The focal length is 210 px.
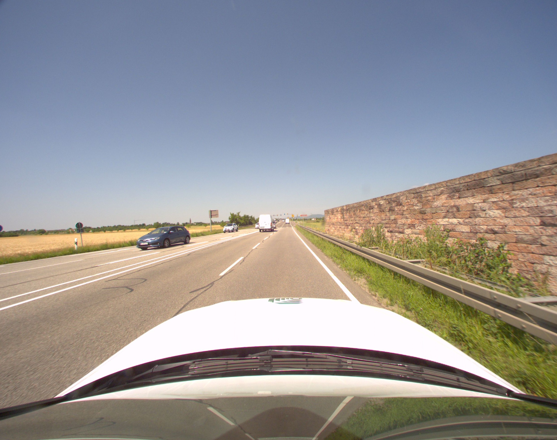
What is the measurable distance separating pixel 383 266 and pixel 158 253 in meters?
11.1

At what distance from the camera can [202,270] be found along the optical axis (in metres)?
6.65

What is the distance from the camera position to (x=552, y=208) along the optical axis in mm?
3195

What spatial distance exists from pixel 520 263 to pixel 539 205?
104 cm

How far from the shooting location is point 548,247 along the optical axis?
329cm

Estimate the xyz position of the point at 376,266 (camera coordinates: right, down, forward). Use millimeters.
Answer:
(2343, 1168, 5211)

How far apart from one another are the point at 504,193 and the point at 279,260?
6.37 metres

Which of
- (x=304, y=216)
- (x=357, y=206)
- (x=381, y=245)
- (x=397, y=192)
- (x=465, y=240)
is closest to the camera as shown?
(x=465, y=240)

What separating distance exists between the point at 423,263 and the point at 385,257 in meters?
0.95

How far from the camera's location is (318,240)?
13551 mm

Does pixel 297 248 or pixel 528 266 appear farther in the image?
pixel 297 248

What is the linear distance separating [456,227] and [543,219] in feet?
5.31

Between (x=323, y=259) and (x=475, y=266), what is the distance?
14.8 ft

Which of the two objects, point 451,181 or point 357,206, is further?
point 357,206

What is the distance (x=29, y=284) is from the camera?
18.6 ft

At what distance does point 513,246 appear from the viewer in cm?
377

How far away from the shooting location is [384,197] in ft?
26.5

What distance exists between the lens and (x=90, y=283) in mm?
5593

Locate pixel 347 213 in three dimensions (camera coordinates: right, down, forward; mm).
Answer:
(3831, -283, 12232)

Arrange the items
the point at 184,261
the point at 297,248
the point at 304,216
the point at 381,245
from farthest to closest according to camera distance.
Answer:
the point at 304,216 > the point at 297,248 > the point at 184,261 > the point at 381,245

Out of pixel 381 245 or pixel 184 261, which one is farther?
pixel 184 261

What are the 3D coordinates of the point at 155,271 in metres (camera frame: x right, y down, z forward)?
(-4.19, 1.70, 6.89)

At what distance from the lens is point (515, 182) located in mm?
3697
